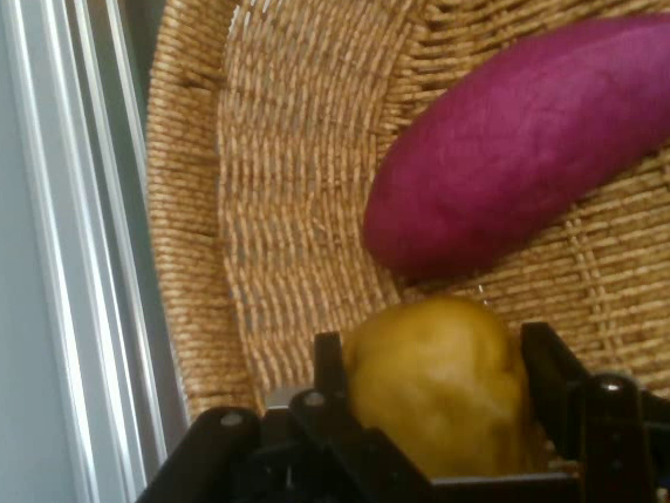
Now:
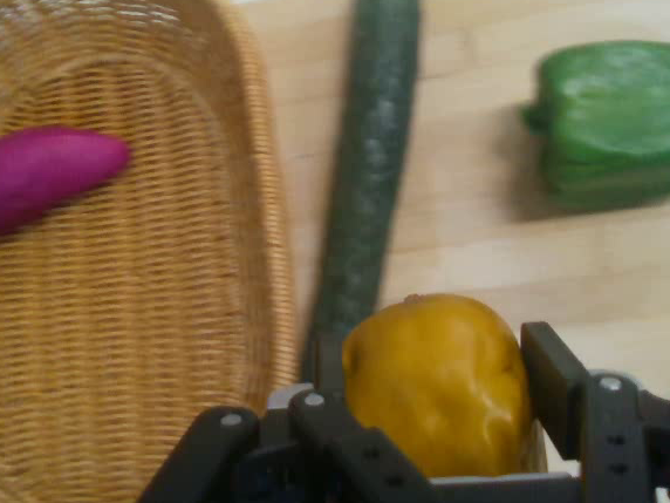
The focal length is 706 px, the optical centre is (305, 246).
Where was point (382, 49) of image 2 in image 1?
out of view
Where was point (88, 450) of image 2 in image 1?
out of view
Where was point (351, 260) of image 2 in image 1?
out of view
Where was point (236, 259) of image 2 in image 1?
out of view
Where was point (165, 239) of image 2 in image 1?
out of view
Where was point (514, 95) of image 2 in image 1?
out of view
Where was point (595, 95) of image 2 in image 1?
out of view
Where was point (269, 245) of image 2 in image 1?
out of view
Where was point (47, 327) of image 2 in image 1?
hidden
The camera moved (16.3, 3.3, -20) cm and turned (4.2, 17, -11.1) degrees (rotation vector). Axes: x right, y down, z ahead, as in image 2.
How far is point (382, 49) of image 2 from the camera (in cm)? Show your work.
Same point in image 1: out of view, so can't triangulate
Depth by eye: about 36.3 cm
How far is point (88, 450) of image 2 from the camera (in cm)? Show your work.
Same point in image 1: out of view, so can't triangulate
Depth by eye: about 39.5 cm
